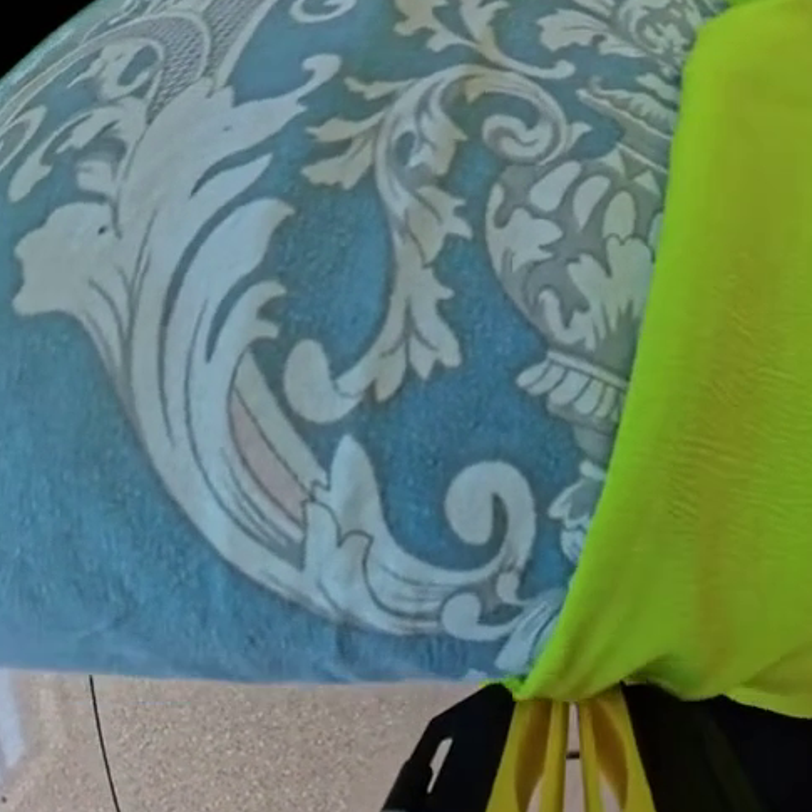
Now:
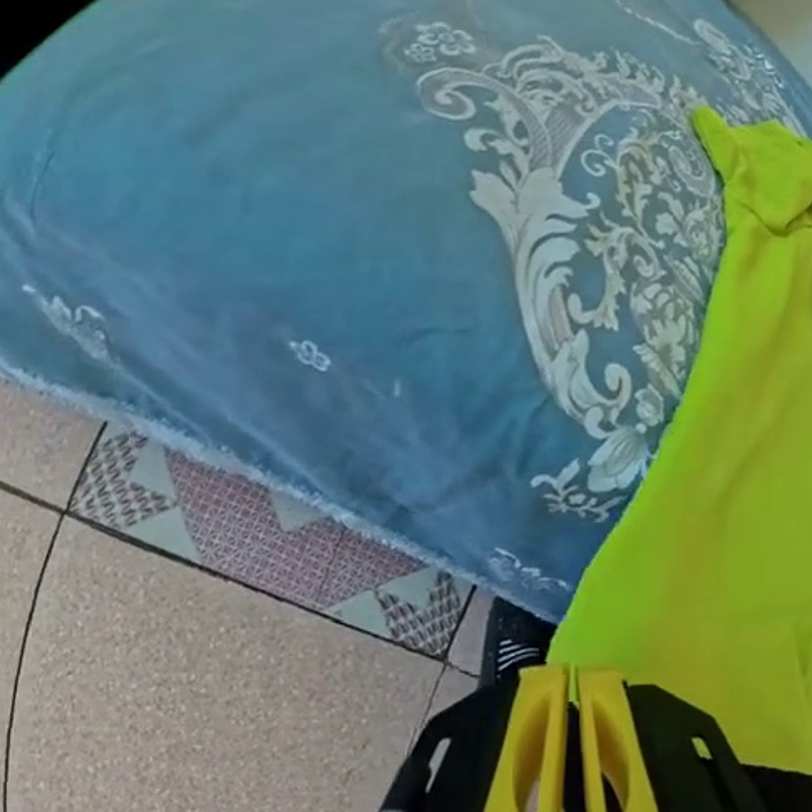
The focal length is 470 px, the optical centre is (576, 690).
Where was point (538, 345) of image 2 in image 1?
[254, 550]
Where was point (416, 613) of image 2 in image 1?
hidden
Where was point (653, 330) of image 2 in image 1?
[577, 290]
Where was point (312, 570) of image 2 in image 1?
hidden
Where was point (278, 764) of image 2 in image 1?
[367, 768]
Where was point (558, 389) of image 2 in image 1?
[354, 602]
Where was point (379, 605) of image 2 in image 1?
hidden
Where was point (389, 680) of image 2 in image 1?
hidden
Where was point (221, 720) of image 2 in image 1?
[301, 744]
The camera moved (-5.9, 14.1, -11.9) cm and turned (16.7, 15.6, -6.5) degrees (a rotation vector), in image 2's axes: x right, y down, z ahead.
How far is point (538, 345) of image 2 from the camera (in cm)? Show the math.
Match in image 1: (254, 550)
Lens distortion: too large to triangulate
Depth ≈ 17.9 cm
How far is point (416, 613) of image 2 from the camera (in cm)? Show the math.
Match in image 1: hidden, so can't triangulate
Depth ≈ 73.0 cm
